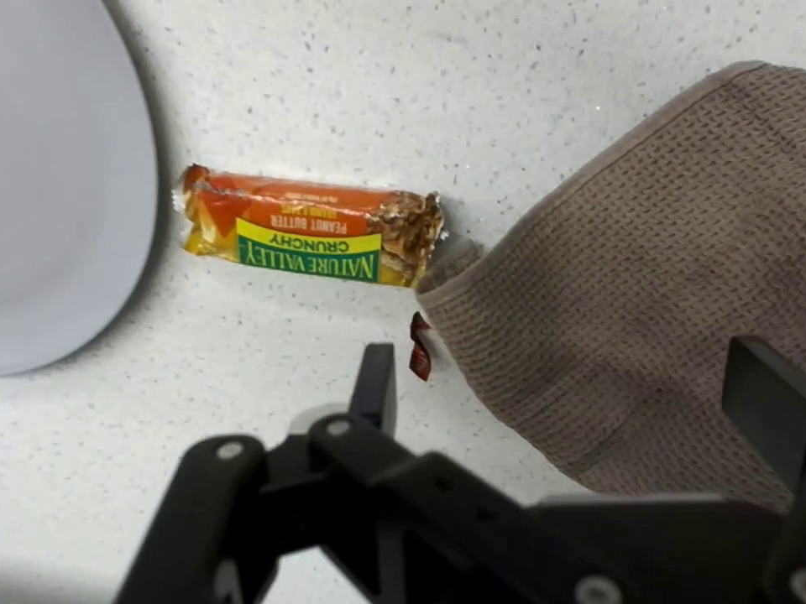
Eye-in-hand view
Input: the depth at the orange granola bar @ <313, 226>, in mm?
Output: About 278 mm
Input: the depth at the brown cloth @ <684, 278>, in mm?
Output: About 260 mm
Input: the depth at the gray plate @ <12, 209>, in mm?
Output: About 303 mm
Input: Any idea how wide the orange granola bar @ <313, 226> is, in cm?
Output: About 4.2 cm
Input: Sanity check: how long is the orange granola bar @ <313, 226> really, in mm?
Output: About 117 mm
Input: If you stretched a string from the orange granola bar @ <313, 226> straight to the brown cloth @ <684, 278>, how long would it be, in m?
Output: About 0.164 m
